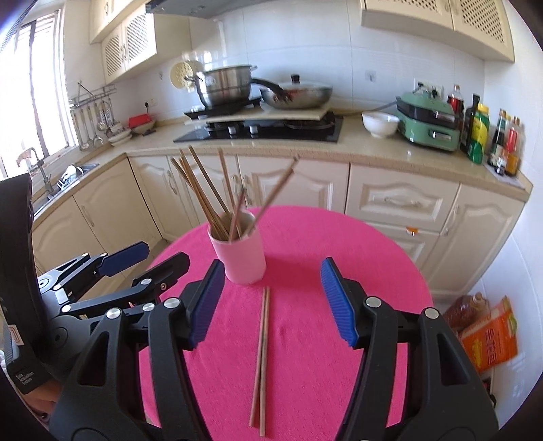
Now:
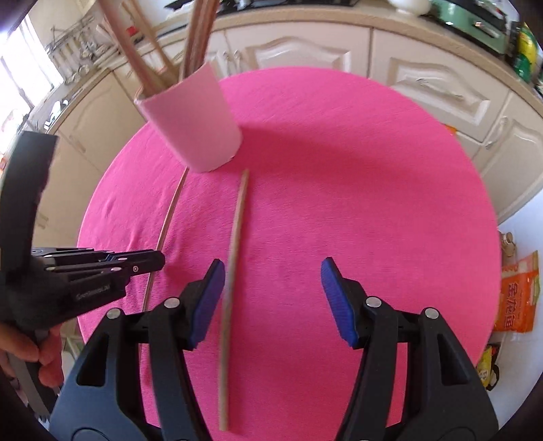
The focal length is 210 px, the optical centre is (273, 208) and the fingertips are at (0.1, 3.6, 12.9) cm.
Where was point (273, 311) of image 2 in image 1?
[295, 362]
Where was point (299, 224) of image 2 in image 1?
[307, 313]
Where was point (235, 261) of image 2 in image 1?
[267, 336]
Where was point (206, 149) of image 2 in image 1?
[246, 269]
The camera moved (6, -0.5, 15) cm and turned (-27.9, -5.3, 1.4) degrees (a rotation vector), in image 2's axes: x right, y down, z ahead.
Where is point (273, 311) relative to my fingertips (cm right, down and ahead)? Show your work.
Same point in image 1: (295, 362)
Lens distortion: too large to triangulate
Depth ≈ 14.6 cm
Right of the camera ≈ 0.0 cm
Down from the camera ≈ 7.9 cm
From the fingertips = (right, down, depth) - fingertips = (0.0, 7.9, 14.6) - (0.1, 3.6, 12.9) = (-0.1, 4.3, 1.7) cm
Is that point where the fingertips would close? no
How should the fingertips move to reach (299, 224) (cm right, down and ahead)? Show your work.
Same point in image 1: (307, 313)
Lens distortion: too large to triangulate
Depth ≈ 17.5 cm
Right of the camera = (x - centre x) × depth / focal length = (299 - 273) × 17.5 / 210 = 2.2 cm
Down from the camera = (y - centre y) × depth / focal length = (224 - 208) × 17.5 / 210 = 1.3 cm
From the fingertips = (right, down, depth) - fingertips = (2.2, 1.3, 17.5) - (0.1, 3.6, 12.9) = (2.1, -2.3, 4.6) cm
Is that point where the fingertips would close? no
